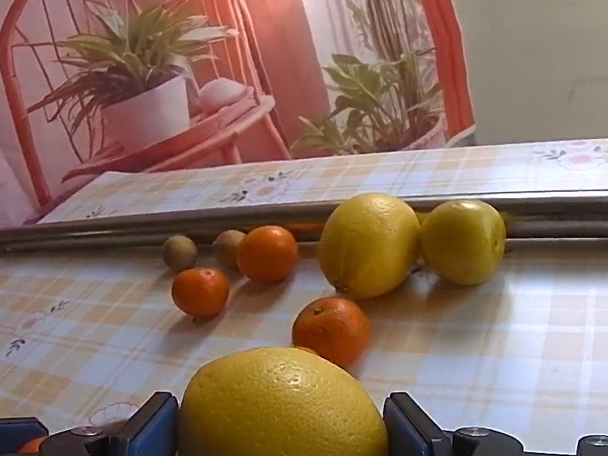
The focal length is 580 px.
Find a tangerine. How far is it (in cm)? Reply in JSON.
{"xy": [331, 328], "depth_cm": 27.1}
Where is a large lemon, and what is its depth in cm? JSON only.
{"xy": [279, 438], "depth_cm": 11.7}
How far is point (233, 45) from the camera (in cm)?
88.4
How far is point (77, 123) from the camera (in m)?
0.79
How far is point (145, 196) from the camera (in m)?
0.60
